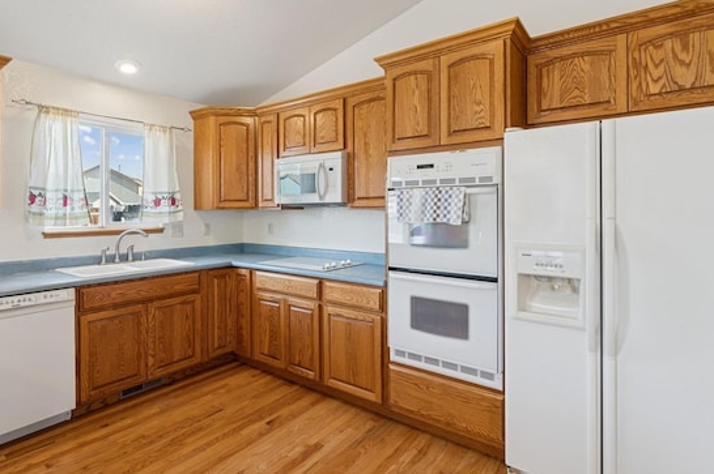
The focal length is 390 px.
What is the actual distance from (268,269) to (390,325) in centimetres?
116

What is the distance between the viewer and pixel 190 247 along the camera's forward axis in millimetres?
3732

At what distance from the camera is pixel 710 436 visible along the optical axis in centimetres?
149

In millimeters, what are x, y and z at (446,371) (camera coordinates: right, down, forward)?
(495, 748, 2248)

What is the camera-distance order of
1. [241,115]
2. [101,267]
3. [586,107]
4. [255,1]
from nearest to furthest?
1. [586,107]
2. [255,1]
3. [101,267]
4. [241,115]

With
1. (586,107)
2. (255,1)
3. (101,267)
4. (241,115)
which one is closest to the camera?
(586,107)

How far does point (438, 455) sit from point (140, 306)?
2166 mm

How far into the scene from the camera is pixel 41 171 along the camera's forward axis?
2710 mm

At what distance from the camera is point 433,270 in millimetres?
2247

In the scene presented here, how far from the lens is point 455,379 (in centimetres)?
223

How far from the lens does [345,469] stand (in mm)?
2077

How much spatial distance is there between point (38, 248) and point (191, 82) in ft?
5.78

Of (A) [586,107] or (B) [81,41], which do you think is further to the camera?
(B) [81,41]

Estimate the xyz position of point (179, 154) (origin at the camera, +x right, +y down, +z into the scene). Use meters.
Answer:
(-1.67, -0.78, 3.62)

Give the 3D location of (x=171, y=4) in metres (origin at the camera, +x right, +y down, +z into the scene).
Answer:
(-1.17, -1.48, 2.41)

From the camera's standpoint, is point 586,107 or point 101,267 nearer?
point 586,107

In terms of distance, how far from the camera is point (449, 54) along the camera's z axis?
219 cm

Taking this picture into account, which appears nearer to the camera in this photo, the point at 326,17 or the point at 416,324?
the point at 416,324

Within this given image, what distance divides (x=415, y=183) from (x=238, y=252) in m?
2.50

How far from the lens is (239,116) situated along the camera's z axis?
3.54 m

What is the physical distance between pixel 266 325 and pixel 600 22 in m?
2.91

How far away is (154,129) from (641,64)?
3.47 m

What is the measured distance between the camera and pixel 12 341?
2.14m
